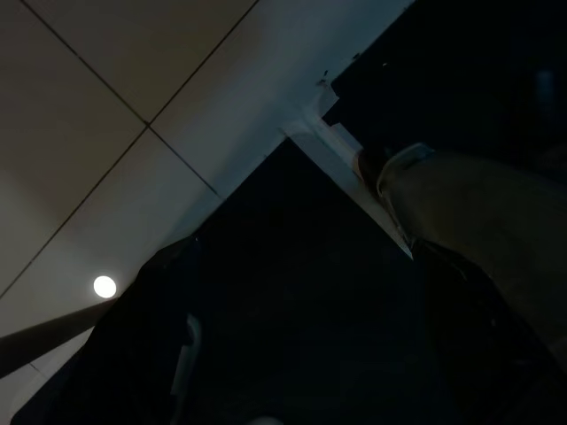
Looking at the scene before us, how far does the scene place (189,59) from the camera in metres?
0.57

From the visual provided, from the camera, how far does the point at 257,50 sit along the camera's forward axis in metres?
0.56

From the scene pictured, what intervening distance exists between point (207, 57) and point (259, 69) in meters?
0.09

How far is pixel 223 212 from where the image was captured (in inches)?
23.53

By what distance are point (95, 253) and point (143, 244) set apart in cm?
9.3

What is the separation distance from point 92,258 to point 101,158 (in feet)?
0.59

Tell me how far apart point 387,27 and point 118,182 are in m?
0.50

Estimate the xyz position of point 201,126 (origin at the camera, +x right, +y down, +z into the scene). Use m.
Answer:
(-0.137, -0.140, 0.587)

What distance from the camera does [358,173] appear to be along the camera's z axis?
1.813 feet

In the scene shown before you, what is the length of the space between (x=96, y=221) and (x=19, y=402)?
15.90 inches

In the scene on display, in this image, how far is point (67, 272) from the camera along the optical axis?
650mm

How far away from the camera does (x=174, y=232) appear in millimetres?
617

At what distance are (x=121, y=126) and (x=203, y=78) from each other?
16.1cm

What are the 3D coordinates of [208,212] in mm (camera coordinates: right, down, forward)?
(-129, 0, 605)

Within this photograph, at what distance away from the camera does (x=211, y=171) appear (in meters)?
0.60

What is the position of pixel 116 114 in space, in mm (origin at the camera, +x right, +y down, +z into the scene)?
(-283, -163, 601)

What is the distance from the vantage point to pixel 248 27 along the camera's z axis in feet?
1.83

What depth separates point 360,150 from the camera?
54.8 cm
